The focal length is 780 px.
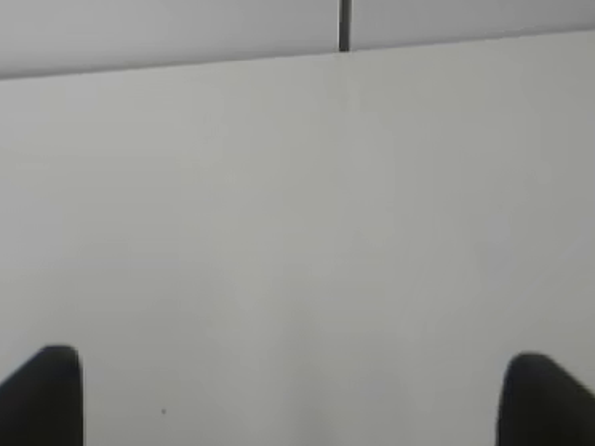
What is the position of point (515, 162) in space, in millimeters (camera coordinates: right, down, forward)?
(114, -32, 413)

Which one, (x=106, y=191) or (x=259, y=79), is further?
(x=259, y=79)

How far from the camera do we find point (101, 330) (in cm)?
33.0

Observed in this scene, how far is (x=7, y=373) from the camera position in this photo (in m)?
0.314

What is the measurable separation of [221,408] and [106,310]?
0.233 feet

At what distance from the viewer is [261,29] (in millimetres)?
473

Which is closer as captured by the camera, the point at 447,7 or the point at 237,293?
the point at 237,293

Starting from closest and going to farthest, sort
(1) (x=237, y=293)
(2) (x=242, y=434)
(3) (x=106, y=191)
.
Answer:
(2) (x=242, y=434) → (1) (x=237, y=293) → (3) (x=106, y=191)

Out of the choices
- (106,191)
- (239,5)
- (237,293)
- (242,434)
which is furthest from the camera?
(239,5)

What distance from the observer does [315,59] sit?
1.600ft

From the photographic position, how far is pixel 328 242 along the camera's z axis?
368 mm

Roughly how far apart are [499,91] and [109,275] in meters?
0.251

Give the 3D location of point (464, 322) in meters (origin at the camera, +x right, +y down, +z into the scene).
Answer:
(0.070, 0.041, 0.333)

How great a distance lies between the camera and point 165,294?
344mm

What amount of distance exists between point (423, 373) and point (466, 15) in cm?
26.1

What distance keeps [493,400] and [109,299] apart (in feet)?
0.536

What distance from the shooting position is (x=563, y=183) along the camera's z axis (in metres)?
0.400

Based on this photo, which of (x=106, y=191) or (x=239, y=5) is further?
(x=239, y=5)

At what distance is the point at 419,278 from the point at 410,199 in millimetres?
54

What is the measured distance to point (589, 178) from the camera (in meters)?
0.403

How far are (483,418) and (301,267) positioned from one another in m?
0.102

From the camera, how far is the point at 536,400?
105mm

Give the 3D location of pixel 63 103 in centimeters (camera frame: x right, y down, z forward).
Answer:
(-13.7, -7.0, 45.4)
